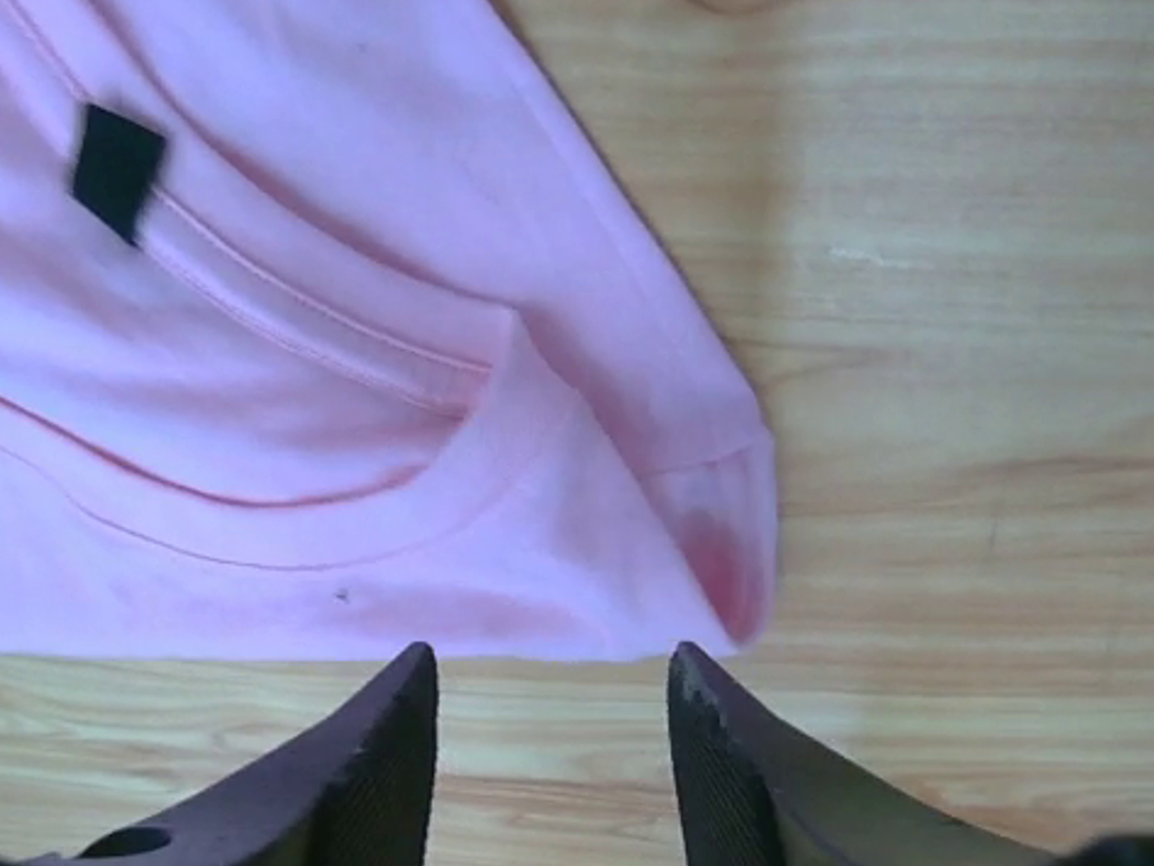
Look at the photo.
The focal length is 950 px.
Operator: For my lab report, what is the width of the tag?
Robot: 1.5cm
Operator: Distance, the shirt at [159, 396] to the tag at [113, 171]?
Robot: 4.3cm
